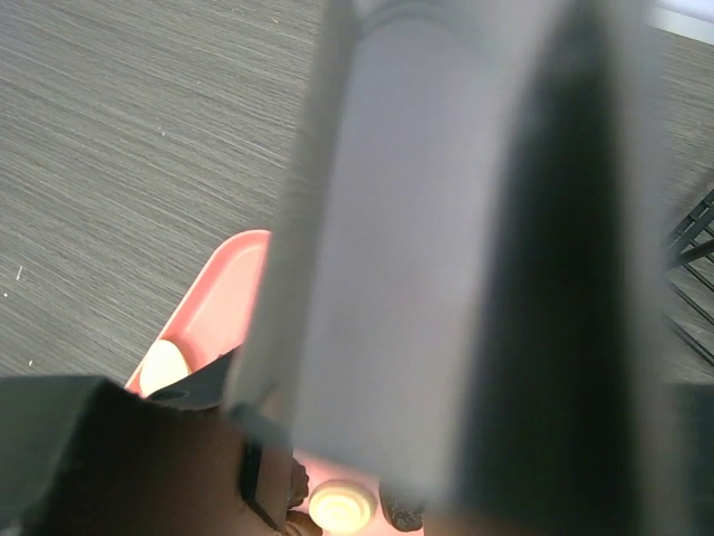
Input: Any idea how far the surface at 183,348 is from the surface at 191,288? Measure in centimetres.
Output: Around 3.9 cm.
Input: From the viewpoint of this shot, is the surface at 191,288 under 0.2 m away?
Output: No.
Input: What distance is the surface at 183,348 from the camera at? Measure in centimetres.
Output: Around 28.3 cm.
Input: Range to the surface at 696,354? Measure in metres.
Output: Around 0.258 m.
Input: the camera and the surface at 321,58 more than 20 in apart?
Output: No.
